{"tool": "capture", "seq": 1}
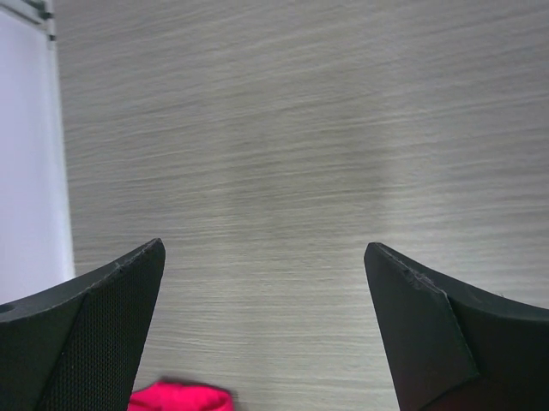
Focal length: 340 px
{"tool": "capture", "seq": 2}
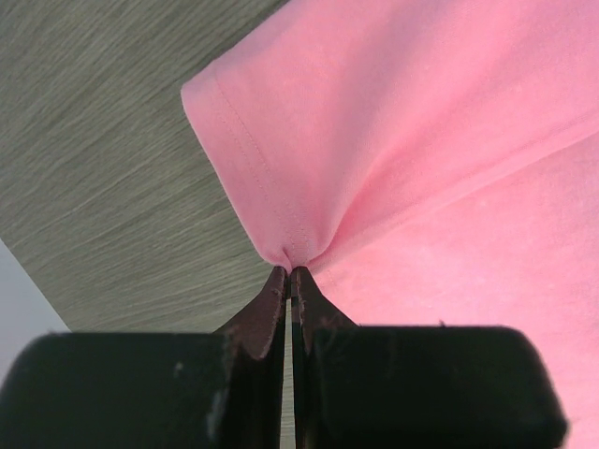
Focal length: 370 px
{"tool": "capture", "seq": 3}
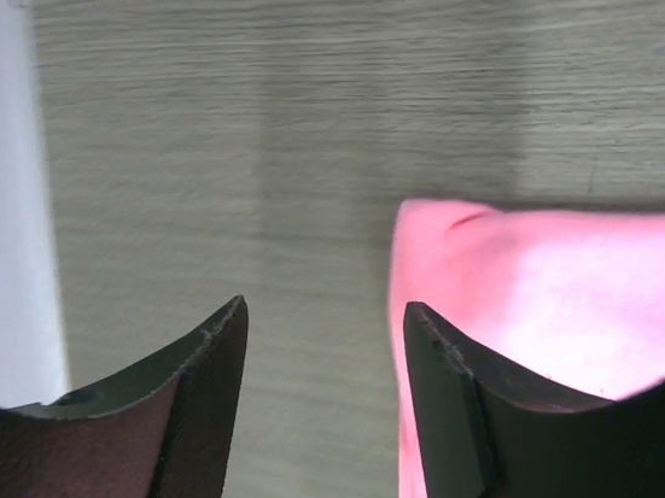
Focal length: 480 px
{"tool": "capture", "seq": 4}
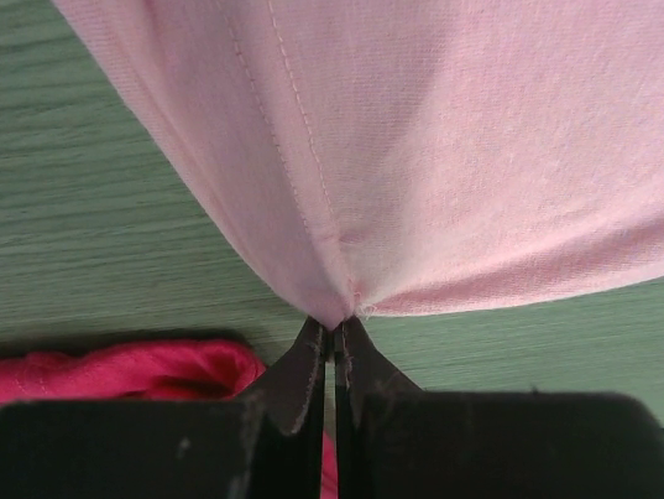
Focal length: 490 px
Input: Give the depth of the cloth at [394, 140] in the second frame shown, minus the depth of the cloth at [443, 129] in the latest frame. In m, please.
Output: 0.078 m.
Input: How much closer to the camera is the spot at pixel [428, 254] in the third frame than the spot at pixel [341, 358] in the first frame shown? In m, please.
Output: 0.144 m.
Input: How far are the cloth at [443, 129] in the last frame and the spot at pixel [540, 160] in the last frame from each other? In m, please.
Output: Approx. 0.023 m.
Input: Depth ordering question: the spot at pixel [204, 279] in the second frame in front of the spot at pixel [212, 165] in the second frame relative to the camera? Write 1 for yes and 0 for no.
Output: 0
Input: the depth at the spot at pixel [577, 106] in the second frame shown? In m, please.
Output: Approx. 0.146 m.
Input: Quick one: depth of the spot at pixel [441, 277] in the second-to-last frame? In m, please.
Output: Approx. 0.197 m.
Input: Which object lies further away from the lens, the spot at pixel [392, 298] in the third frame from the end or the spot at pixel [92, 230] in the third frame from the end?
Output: The spot at pixel [92, 230] in the third frame from the end.
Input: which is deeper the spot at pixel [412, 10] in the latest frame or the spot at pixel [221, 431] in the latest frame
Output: The spot at pixel [412, 10] in the latest frame.
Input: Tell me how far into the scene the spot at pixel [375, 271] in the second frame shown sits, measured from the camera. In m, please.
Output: Approx. 0.203 m.
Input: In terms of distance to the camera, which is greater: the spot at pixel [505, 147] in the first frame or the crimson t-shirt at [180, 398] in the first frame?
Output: The crimson t-shirt at [180, 398] in the first frame.
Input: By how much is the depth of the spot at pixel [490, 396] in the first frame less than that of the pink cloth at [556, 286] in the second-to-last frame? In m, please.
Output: 0.111 m.
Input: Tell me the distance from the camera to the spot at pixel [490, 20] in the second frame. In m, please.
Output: Approx. 0.140 m.
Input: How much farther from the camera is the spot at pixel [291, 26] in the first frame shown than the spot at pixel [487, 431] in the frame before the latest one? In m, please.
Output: 0.272 m.
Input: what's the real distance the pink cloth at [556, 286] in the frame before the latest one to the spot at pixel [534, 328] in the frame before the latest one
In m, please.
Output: Approx. 0.020 m.
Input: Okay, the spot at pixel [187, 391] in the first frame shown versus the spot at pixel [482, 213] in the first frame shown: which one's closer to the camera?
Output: The spot at pixel [482, 213] in the first frame shown.
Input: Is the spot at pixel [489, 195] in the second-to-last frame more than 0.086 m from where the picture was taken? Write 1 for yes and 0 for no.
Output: 1
